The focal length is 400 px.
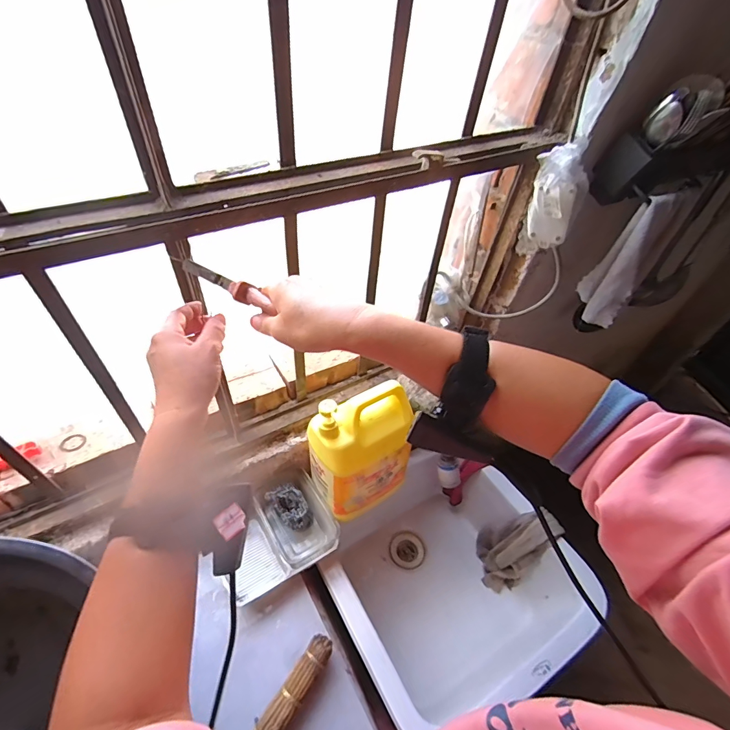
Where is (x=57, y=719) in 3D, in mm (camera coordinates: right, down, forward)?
(-183, 212, 238)

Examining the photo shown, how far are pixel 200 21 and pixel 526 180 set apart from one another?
1.672ft

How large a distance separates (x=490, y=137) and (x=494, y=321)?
1.291 feet

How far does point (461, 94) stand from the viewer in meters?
0.553

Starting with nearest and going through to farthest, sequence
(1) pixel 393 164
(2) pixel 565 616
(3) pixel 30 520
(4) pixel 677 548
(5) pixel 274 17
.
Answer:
(4) pixel 677 548 < (5) pixel 274 17 < (1) pixel 393 164 < (3) pixel 30 520 < (2) pixel 565 616

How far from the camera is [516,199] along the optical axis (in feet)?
2.280

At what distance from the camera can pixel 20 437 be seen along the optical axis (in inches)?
26.38

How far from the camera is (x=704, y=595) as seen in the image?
0.716ft

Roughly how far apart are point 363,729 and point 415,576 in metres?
0.369

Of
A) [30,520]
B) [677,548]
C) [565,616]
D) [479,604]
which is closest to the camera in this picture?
[677,548]

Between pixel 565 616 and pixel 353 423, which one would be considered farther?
pixel 565 616

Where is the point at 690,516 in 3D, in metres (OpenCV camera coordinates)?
(0.182, 0.085, 0.223)

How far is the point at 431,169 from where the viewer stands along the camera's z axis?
520 mm

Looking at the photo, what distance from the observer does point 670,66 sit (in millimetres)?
650

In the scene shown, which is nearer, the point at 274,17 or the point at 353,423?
the point at 274,17

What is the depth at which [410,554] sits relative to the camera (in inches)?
38.07

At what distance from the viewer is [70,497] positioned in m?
0.657

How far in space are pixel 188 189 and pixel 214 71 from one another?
0.136 m

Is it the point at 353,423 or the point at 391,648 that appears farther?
the point at 391,648

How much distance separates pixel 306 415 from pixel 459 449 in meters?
0.486

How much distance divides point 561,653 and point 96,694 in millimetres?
713

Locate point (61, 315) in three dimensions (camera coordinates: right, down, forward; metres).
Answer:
(-0.338, -0.055, 0.445)

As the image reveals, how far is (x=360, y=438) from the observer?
669mm
